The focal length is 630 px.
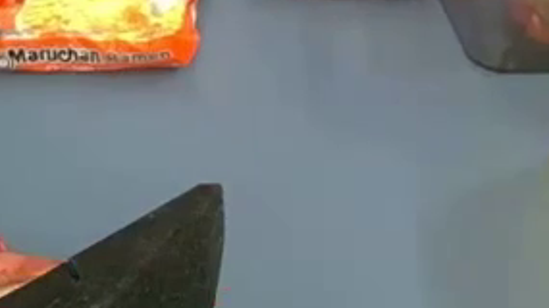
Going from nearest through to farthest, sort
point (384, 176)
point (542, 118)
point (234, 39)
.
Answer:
point (384, 176), point (542, 118), point (234, 39)

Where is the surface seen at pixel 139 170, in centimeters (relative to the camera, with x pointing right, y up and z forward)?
(-6.9, -0.8, 34.2)

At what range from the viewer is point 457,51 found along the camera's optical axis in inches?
16.79

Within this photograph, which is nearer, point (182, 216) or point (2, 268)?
point (182, 216)

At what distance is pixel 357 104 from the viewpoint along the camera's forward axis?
1.258ft

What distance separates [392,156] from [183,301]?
0.899ft

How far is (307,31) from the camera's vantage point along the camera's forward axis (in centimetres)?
44.0

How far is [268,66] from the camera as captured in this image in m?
0.409

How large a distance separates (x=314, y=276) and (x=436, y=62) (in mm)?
192

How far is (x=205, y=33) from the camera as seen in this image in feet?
1.423

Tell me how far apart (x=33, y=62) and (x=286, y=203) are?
178 mm

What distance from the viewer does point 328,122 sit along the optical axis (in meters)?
0.371

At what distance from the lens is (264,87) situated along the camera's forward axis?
394 mm

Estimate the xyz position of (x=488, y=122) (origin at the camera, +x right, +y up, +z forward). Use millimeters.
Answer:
(131, 19, 373)

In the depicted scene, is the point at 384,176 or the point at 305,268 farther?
the point at 384,176

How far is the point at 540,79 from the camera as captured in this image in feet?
1.326

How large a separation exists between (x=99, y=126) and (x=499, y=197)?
224 millimetres

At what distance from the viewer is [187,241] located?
0.090 m

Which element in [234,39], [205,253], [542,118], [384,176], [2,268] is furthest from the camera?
[234,39]

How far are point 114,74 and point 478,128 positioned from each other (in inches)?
8.83

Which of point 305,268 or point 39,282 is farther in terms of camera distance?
point 305,268

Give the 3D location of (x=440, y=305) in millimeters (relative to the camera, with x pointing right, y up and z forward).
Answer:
(76, -69, 285)

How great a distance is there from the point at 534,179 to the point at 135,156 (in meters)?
0.219
